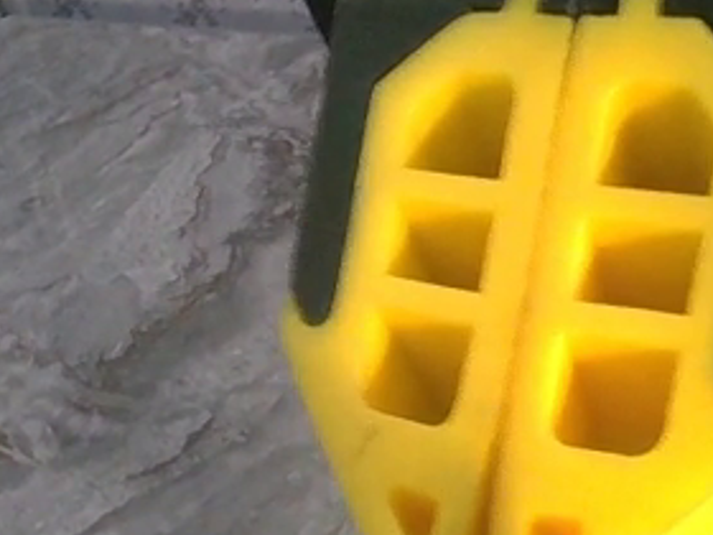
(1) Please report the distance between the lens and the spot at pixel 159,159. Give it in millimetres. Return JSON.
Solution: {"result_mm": 554}
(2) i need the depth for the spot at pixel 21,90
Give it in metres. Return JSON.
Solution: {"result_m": 0.651}
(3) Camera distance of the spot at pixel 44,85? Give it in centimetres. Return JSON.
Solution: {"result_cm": 65.5}
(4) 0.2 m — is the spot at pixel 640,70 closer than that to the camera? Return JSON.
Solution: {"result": true}
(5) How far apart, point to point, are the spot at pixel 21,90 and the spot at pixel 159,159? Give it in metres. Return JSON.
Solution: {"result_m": 0.150}
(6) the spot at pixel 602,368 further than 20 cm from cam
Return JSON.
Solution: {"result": false}
